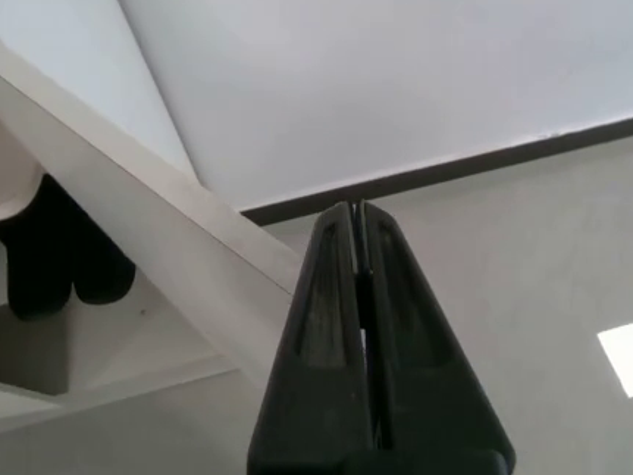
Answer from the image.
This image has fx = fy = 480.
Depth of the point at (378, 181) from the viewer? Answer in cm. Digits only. 102.7
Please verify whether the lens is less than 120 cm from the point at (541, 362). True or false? True
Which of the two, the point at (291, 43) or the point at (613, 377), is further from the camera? point at (613, 377)
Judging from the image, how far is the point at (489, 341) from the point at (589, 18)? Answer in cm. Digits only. 58.5
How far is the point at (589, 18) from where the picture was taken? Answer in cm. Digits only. 75.8
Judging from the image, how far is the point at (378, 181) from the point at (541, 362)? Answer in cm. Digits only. 48.1
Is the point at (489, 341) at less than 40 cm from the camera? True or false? False
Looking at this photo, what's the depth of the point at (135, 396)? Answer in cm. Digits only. 95.8
